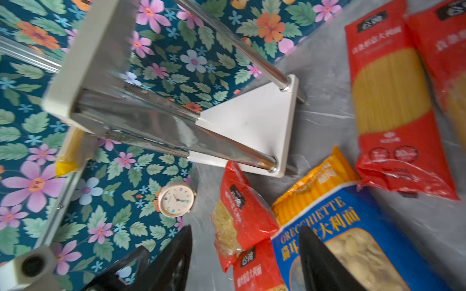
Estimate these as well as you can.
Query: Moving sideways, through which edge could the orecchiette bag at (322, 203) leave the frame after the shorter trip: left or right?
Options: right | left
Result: right
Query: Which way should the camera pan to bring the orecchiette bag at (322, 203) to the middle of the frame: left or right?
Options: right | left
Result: right
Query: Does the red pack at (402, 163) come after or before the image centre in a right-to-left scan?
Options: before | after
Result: before
